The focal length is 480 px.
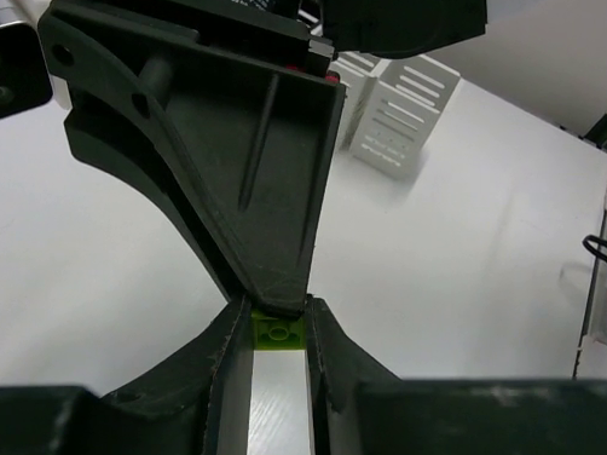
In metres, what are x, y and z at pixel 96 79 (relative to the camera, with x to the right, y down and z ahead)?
(-0.069, -0.049, 0.158)

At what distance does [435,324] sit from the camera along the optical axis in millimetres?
453

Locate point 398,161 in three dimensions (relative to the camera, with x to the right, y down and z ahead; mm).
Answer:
(108, -75, 544)

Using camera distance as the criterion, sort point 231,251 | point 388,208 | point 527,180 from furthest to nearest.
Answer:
point 527,180 → point 388,208 → point 231,251

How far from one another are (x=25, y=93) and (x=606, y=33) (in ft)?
2.408

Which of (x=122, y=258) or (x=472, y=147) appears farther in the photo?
(x=472, y=147)

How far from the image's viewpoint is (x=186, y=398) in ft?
0.239

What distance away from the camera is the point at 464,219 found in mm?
545

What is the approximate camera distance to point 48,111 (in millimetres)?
512

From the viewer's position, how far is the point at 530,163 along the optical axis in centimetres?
63.0

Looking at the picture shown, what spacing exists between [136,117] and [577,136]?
30.86 inches

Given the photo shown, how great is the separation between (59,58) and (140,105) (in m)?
0.036

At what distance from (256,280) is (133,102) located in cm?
7.2

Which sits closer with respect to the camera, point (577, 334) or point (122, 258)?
point (122, 258)

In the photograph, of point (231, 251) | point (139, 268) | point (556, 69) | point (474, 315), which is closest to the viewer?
point (231, 251)

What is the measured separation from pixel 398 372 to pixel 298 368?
0.300ft

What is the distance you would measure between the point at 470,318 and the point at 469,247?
90mm

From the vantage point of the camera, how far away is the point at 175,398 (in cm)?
7.2

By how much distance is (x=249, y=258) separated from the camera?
0.457 ft

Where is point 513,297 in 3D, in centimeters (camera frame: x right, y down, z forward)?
(22.0, 7.3, 49.3)

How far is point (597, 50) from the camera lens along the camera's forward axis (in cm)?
67.7

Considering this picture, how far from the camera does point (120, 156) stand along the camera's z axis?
0.592ft

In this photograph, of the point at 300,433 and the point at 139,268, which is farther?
the point at 139,268
